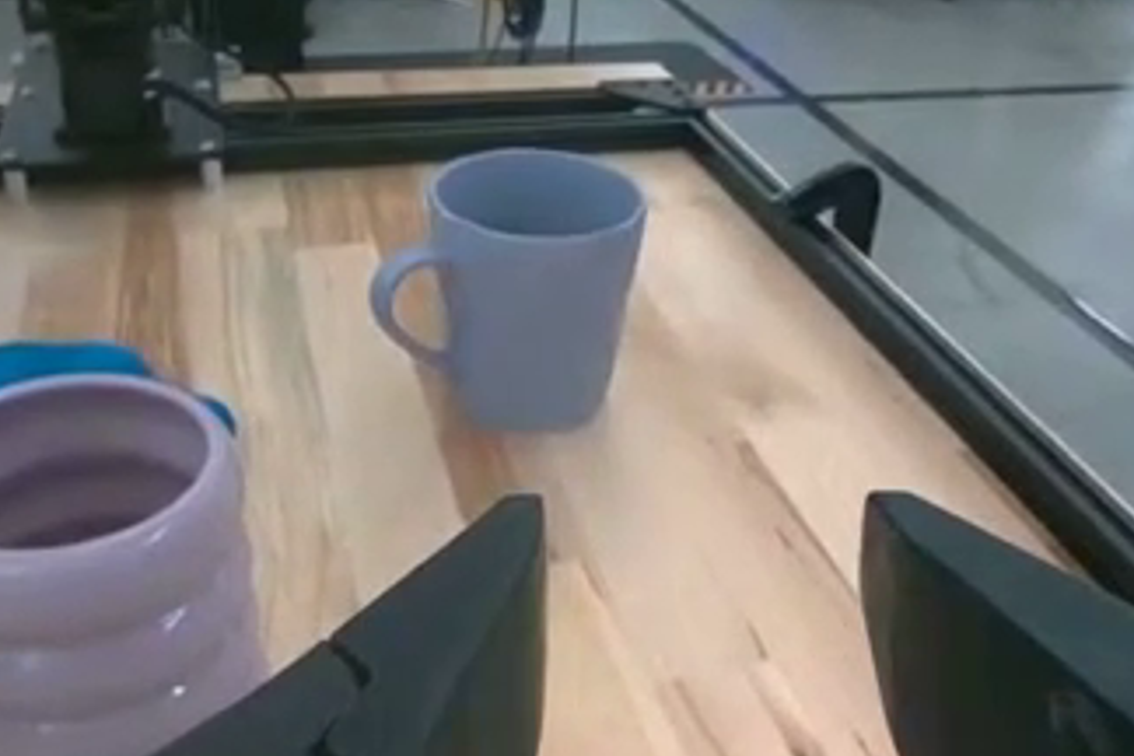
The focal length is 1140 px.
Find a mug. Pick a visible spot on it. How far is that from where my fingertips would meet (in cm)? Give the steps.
Where the fingertips would meet: at (705, 531), depth ≈ 10.9 cm
Mug: at (533, 208), depth ≈ 50.4 cm
Ahead = object depth - fingertip depth = 50.4 - 10.9 = 39.5 cm
Right of the fingertips ≈ -3.8 cm
Down from the fingertips ≈ -7.6 cm
Distance = √(ahead² + right² + down²) = √(39.5² + (-3.8)² + (-7.6)²) = 40.4 cm
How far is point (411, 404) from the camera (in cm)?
50.1
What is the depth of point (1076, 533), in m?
0.45
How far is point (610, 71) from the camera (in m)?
0.88
